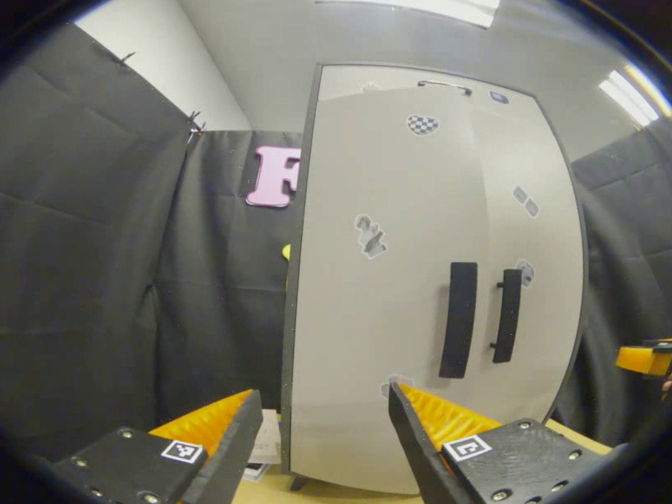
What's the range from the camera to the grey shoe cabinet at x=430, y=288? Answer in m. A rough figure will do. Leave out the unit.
0.32

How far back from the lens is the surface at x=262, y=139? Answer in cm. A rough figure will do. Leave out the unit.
116

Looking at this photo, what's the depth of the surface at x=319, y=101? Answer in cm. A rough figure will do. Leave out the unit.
43

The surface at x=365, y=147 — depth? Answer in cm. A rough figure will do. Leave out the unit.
37

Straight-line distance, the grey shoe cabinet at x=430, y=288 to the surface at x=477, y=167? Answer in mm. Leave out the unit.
211

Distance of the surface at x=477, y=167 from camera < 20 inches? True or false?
True

